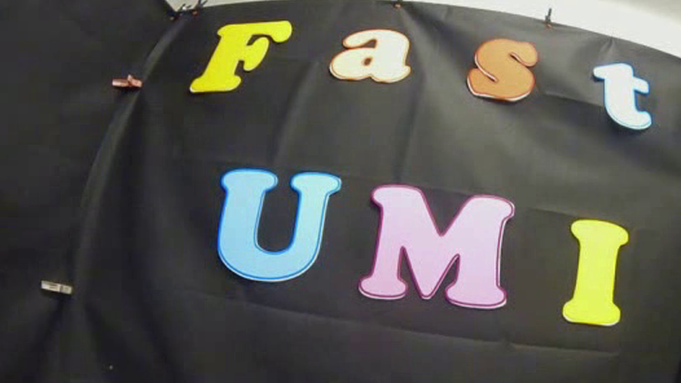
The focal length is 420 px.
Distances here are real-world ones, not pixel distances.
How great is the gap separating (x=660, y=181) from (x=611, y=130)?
219mm

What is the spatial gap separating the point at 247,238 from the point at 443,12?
0.93 m

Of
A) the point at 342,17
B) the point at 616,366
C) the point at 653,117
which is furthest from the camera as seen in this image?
the point at 342,17

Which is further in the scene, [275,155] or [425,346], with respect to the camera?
[275,155]

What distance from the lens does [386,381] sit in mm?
880

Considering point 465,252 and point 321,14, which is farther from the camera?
point 321,14

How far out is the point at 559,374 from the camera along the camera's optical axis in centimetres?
80.0

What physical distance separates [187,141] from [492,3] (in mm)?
1046

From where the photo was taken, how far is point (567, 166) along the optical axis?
0.95 metres

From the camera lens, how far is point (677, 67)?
3.255 feet

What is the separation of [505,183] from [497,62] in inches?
16.63

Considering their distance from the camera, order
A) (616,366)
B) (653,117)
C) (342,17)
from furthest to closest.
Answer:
1. (342,17)
2. (653,117)
3. (616,366)

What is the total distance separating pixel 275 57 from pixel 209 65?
22.6 cm

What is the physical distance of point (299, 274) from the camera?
988 mm

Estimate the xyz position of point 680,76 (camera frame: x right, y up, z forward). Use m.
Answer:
(1.020, 0.504, 0.979)

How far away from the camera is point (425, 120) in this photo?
1.07 m

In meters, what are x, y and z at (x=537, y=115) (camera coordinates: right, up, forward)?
(0.505, 0.250, 1.016)

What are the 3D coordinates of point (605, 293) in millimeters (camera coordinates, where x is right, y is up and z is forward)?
(631, -275, 829)

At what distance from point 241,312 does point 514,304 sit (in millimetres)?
674

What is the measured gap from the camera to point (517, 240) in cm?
92.0

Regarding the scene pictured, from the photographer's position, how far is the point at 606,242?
86.6cm

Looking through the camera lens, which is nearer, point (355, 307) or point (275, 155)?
point (355, 307)

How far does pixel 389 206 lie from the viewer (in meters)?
1.00
